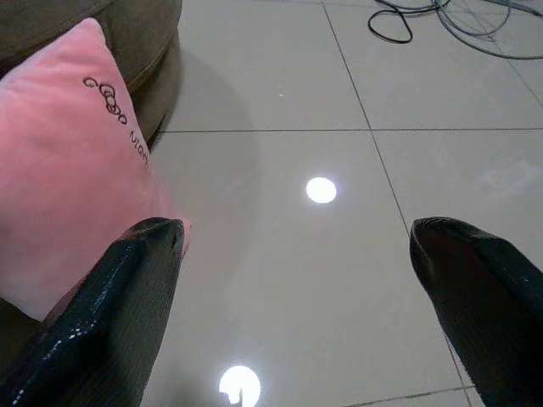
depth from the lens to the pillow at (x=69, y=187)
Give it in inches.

~13.8 inches

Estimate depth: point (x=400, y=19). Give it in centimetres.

~109.9 centimetres

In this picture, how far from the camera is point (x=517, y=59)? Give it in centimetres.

~105.6 centimetres

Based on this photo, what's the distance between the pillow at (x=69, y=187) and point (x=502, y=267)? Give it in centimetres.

~37.7 centimetres

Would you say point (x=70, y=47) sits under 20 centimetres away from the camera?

no

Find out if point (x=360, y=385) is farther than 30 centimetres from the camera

yes

